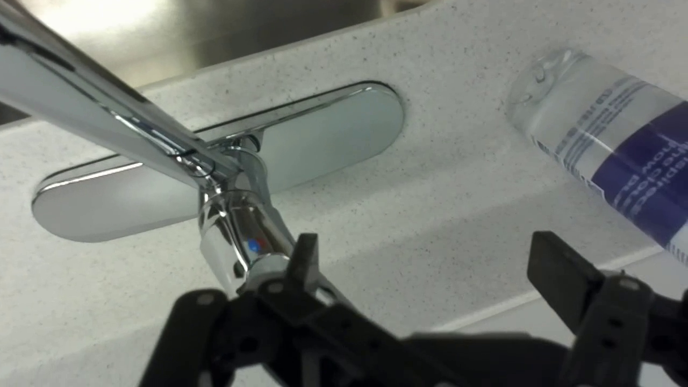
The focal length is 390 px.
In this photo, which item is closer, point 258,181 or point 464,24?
point 258,181

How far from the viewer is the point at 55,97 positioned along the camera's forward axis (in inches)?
4.67

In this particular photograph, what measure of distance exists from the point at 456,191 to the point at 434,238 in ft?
0.161

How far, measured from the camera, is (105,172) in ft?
0.823

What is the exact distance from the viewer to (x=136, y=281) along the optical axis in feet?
1.063

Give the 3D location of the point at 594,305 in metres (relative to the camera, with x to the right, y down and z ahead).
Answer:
(0.062, 0.027, 0.098)

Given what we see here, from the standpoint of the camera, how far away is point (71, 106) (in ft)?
0.412

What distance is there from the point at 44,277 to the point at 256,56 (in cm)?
23.0

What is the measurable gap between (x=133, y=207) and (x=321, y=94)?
150mm

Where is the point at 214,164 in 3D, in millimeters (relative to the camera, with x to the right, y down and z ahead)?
(-71, -16, 212)

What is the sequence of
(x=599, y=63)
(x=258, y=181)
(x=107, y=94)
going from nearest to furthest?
(x=107, y=94), (x=258, y=181), (x=599, y=63)

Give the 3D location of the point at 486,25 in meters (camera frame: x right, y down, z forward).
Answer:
(0.097, -0.117, 0.271)

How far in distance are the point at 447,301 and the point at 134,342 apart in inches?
10.81

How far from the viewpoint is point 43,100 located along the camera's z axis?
0.384ft

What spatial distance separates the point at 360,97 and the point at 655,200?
191 millimetres

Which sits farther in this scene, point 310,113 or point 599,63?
point 599,63

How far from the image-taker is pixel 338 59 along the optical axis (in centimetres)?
25.7

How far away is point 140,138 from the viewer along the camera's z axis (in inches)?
6.37

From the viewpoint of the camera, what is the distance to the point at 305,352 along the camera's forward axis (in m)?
0.096

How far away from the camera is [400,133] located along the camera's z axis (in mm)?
306

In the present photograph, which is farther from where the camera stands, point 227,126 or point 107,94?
point 227,126

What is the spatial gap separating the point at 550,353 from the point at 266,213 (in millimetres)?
161

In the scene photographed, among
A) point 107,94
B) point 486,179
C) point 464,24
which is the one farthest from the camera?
point 486,179
